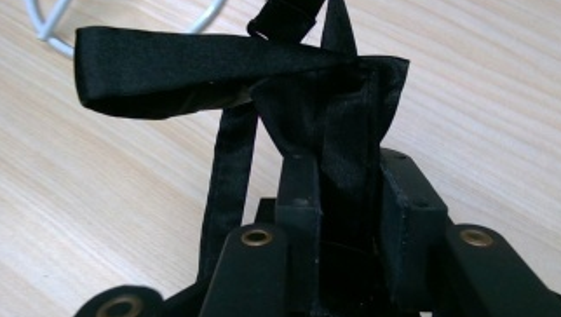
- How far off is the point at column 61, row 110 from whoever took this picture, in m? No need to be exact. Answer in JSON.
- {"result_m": 0.24}
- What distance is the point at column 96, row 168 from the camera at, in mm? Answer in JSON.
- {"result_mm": 223}
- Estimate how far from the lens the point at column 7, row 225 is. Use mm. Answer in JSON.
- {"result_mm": 220}
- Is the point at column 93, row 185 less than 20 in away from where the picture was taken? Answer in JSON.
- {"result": true}
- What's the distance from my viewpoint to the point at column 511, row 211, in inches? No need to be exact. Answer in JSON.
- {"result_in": 7}
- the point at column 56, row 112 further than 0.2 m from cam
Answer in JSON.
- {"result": true}
